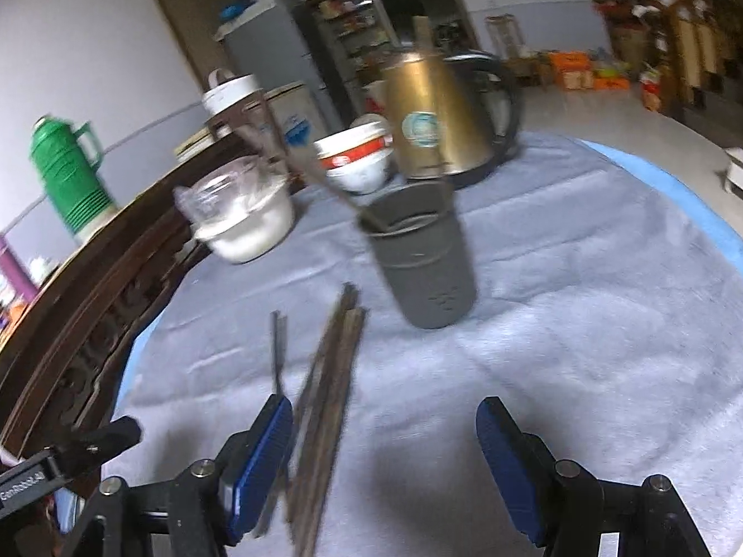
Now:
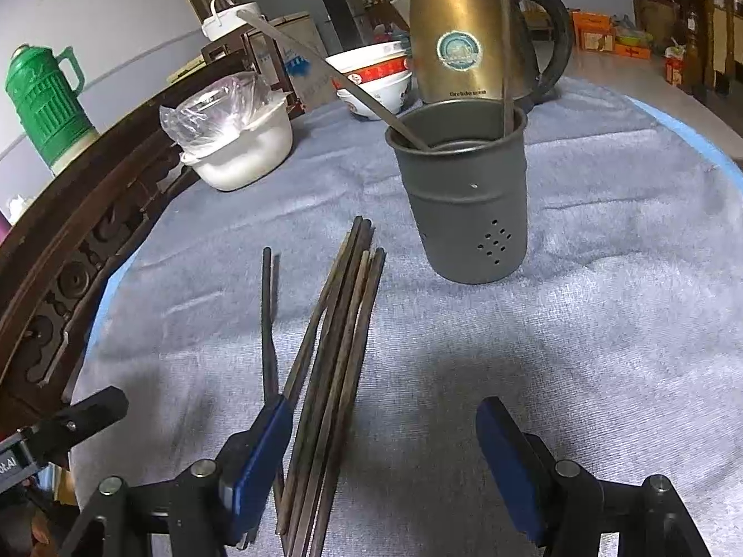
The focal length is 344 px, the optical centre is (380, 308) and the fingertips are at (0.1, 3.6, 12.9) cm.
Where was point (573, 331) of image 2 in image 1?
[511, 356]
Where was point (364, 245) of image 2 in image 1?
[348, 306]
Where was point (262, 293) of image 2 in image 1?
[272, 347]
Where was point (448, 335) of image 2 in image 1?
[413, 368]
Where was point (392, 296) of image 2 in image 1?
[371, 343]
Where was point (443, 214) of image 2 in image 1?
[404, 277]
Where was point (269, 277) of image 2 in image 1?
[277, 334]
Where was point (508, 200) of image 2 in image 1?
[452, 260]
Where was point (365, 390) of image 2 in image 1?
[351, 414]
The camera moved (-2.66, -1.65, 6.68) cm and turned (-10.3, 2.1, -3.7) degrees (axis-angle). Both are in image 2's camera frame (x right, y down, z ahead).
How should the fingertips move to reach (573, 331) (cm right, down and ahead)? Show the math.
Match in image 1: (511, 356)
Lens distortion: too large to triangulate
Depth by eye ≈ 18.1 cm
Right of the camera ≈ 11.5 cm
Down from the camera ≈ 1.4 cm
From the fingertips = (right, down, depth) - fingertips = (11.5, 1.4, 18.1) - (0.1, 3.6, 12.9) = (11.4, -2.2, 5.2) cm
Would closing now pinch that exact spot? no
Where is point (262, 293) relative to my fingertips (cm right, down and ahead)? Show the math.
Match in image 1: (272, 347)
Lens distortion: too large to triangulate
Depth by eye ≈ 27.3 cm
Right of the camera ≈ -9.8 cm
Down from the camera ≈ -1.2 cm
From the fingertips = (right, down, depth) - fingertips = (-9.8, -1.2, 27.3) - (0.1, 3.6, 12.9) = (-9.9, -4.8, 14.4) cm
Would closing now pinch that exact spot? no
